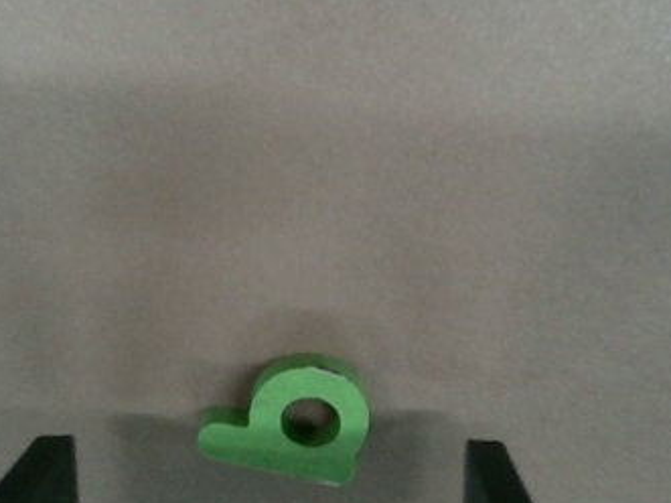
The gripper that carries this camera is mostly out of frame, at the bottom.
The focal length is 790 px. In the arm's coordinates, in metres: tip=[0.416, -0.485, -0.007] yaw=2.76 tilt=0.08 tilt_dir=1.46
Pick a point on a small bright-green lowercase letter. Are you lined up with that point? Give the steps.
Small bright-green lowercase letter: pixel (294, 424)
Where the gripper would land: (269, 489)
Gap right in the image ≈ 0.007 m
Gap up in the image ≈ 0.016 m
Image right, in the arm's axes = (cos(yaw), sin(yaw)) = (cos(2.76), sin(2.76)) = (-0.928, 0.372)
Image up, in the arm's axes = (-sin(yaw), cos(yaw)) = (-0.372, -0.928)
Move = gap right × image right + gap up × image up = 0.007 × (-0.928, 0.372) + 0.016 × (-0.372, -0.928) = (-0.012, -0.012) m
Goal = tip + move = (0.416, -0.485) + (-0.012, -0.012) = (0.404, -0.497) m
Distance to move = √((-0.012)² + (-0.012)²) = 0.017 m
Lined up (within 0.02 m)? 0.017 < 0.02, so yes
